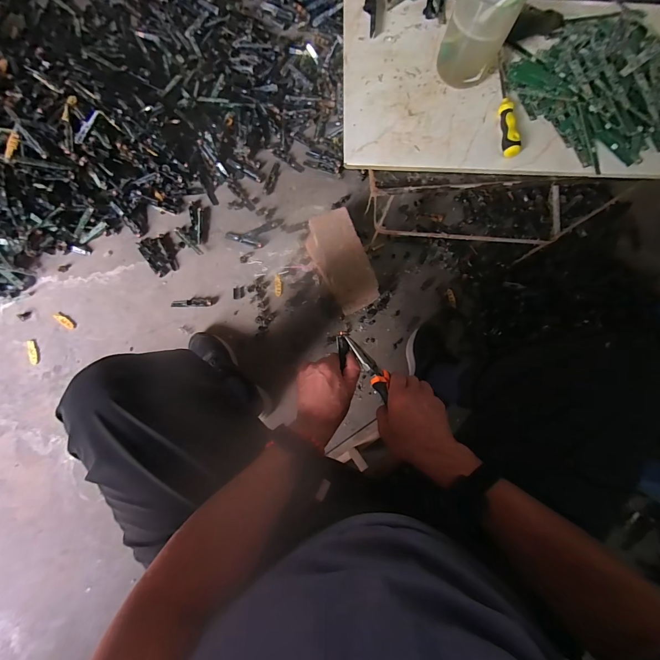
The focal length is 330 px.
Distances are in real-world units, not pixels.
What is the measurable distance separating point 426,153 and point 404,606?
496 millimetres

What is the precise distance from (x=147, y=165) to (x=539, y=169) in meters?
0.841

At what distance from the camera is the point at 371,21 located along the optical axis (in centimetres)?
45.6

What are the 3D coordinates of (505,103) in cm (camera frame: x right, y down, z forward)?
(23.6, -30.4, 43.9)

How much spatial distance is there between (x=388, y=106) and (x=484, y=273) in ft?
1.760

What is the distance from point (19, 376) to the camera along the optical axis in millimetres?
758

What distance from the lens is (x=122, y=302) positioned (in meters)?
0.809

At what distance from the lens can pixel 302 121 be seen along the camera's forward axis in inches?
35.61

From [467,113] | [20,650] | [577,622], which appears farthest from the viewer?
[20,650]

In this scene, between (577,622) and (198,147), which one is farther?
(198,147)

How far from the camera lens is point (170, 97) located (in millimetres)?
815

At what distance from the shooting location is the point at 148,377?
458 mm

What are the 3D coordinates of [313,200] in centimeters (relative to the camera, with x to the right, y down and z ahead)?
(-4.6, -35.1, 88.7)

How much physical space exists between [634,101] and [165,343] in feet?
3.097

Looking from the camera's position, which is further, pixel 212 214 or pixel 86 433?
pixel 212 214

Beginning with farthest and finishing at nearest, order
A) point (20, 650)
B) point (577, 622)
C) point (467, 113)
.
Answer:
point (20, 650)
point (467, 113)
point (577, 622)

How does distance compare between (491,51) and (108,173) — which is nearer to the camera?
(491,51)

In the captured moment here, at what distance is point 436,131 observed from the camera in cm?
44.4

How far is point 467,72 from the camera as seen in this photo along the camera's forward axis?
43.4 cm

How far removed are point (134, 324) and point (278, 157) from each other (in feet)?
1.899

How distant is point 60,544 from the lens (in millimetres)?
714

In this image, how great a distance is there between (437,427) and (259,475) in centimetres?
20.9

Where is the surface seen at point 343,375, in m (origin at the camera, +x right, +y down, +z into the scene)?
(0.018, 0.061, 0.437)
